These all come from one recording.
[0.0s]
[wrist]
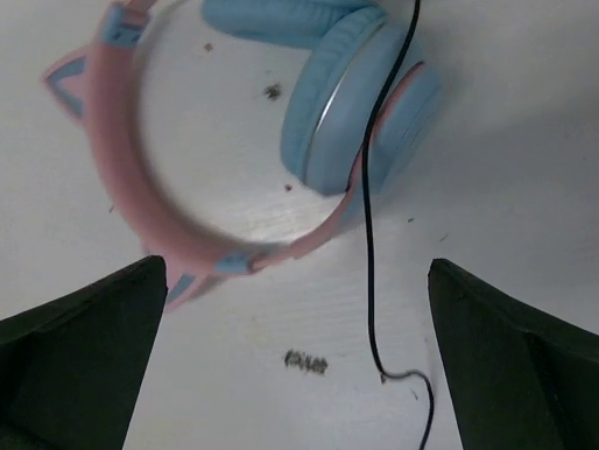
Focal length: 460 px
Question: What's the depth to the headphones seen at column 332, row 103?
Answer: 18.2 cm.

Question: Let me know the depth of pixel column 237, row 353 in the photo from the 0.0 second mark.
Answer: 30.6 cm.

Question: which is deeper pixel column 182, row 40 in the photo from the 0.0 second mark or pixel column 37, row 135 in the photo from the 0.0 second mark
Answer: Pixel column 37, row 135 in the photo from the 0.0 second mark.

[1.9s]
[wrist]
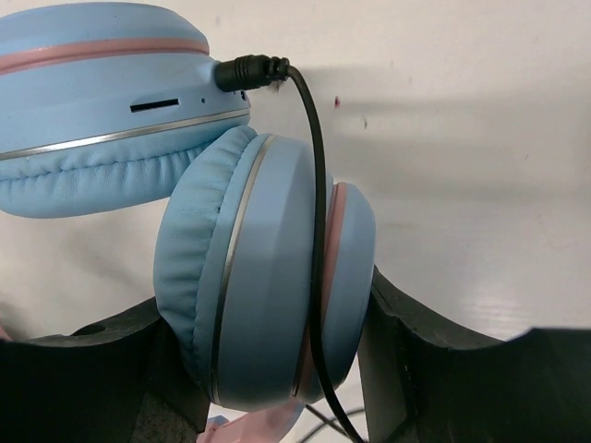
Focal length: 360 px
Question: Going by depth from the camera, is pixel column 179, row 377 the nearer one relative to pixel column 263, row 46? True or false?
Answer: True.

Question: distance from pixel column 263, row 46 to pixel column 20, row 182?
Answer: 16.5 cm.

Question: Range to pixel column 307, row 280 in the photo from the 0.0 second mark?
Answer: 28.3 cm.

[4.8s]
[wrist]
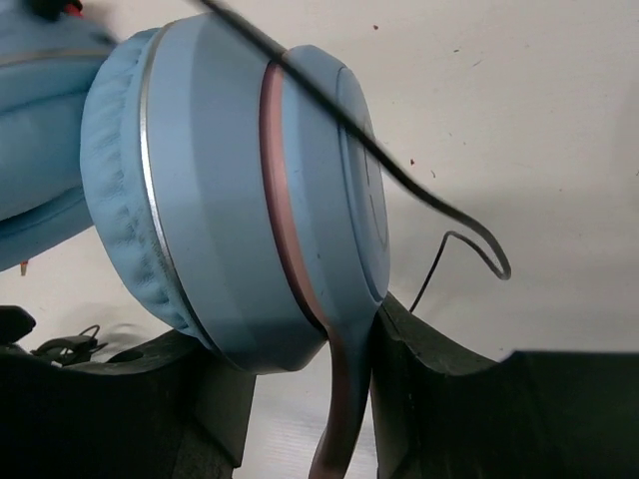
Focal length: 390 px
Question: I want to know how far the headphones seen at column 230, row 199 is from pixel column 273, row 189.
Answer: 0.9 cm.

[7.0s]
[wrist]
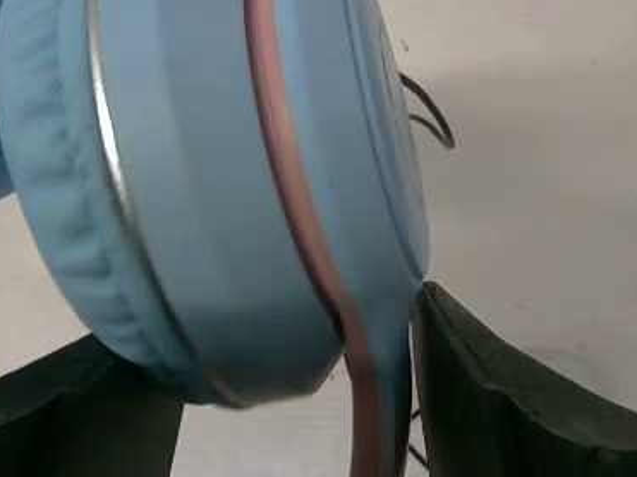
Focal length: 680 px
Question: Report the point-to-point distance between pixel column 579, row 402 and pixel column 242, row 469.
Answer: 30.0 cm.

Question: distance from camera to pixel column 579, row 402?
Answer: 8.3 cm.

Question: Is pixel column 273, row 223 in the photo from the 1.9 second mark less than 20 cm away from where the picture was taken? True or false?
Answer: True.

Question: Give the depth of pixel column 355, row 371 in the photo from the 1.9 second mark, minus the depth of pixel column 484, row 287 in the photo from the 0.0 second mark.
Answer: 13.2 cm.

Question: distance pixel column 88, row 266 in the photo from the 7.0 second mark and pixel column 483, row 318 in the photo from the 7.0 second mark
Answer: 26.6 cm.

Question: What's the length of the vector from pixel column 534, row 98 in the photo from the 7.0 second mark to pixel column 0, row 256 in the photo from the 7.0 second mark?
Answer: 30.3 cm.

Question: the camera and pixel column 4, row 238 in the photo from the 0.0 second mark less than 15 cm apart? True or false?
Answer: False.

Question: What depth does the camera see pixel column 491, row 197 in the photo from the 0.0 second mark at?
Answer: 24.3 cm.

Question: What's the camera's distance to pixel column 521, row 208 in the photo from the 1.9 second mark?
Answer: 20.5 cm.

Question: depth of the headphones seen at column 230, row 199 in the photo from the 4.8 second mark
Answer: 8.0 cm.

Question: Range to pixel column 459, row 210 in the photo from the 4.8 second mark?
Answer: 30.5 cm.

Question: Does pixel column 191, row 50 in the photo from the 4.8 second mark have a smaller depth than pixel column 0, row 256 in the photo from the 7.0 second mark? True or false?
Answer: True.

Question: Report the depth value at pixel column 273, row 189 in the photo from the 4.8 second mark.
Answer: 8.1 cm.

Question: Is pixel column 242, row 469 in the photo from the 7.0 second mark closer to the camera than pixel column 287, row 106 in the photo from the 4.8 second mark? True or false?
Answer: False.

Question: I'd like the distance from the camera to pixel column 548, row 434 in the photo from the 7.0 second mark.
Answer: 6.7 cm.

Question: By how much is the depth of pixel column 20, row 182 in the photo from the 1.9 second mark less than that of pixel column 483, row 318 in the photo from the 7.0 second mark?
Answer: 24.4 cm.

